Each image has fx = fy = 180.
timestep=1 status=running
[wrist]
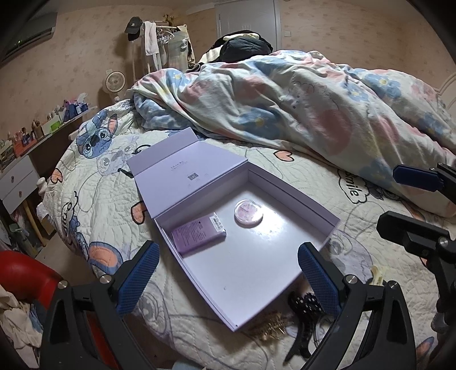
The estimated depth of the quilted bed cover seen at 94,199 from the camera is 37.2 centimeters.
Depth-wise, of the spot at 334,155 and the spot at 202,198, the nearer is the spot at 202,198.
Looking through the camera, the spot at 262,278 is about 24.2 centimeters away.
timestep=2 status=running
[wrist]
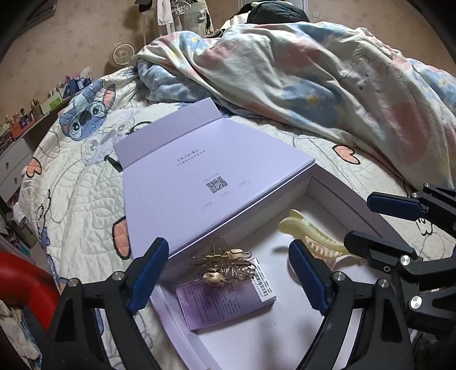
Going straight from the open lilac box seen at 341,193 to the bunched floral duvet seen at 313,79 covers 27.2 centimeters.
